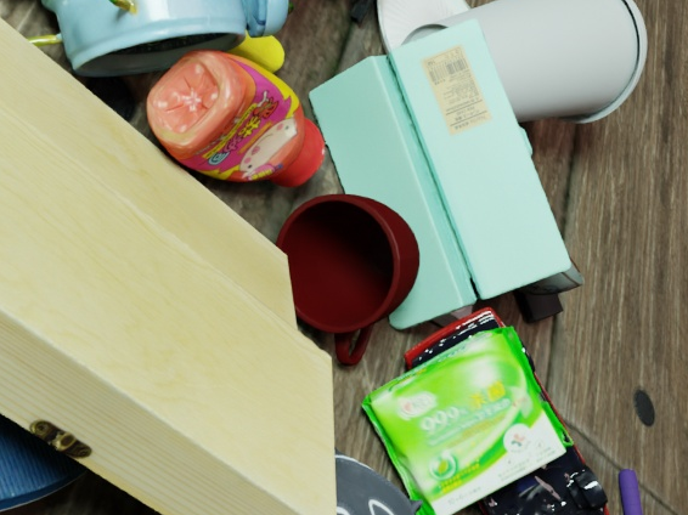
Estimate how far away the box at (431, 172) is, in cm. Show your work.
Opposite edges: (398, 47), (488, 299)
Physical span ≈ 18.5 cm
Span in the image = √((488 − 398)² + (299 − 47)²) = 268 px
Focal length ≈ 1120 px
Depth = focal length × physical span / span in the image = 1120 × 18.5 / 268 = 77.3 cm
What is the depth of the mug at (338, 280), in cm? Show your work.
Opposite edges: (385, 204), (300, 321)
Physical span ≈ 9.4 cm
Span in the image = √((385 − 300)² + (321 − 204)²) = 145 px
Depth = focal length × physical span / span in the image = 1120 × 9.4 / 145 = 72.6 cm
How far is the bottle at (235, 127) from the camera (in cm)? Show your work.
Opposite edges: (150, 127), (317, 128)
Physical span ≈ 10.2 cm
Span in the image = √((317 − 150)² + (128 − 127)²) = 167 px
Depth = focal length × physical span / span in the image = 1120 × 10.2 / 167 = 68.4 cm
